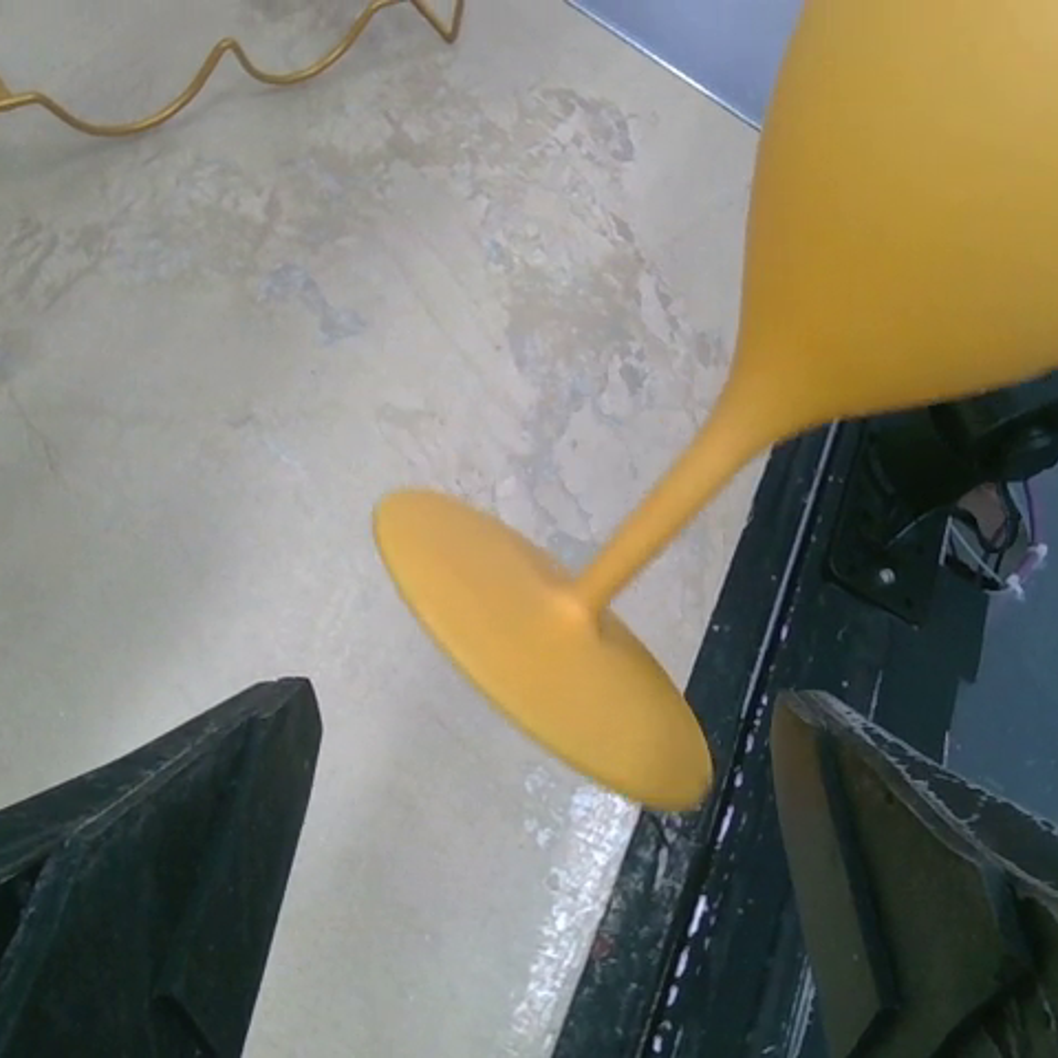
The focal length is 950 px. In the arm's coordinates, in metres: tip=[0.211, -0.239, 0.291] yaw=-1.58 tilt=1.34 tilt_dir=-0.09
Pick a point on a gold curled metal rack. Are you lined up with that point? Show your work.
Gold curled metal rack: pixel (7, 100)
Where the gripper would land if lowered vertically: (538, 692)
Error right in the picture ≈ -0.188 m
Error up in the picture ≈ 0.322 m
Picture right, in the arm's axes = (cos(yaw), sin(yaw)) = (cos(-1.58), sin(-1.58)) = (-0.009, -1.000)
Picture up, in the arm's axes = (-sin(yaw), cos(yaw)) = (1.000, -0.009)
Move = error right × picture right + error up × picture up = -0.188 × (-0.009, -1.000) + 0.322 × (1.000, -0.009) = (0.324, 0.185) m
Goal = tip + move = (0.211, -0.239) + (0.324, 0.185) = (0.535, -0.054) m
Distance to move = √(0.324² + 0.185²) = 0.373 m
Lined up (within 0.02 m)? 0.373 ≥ 0.02, so no
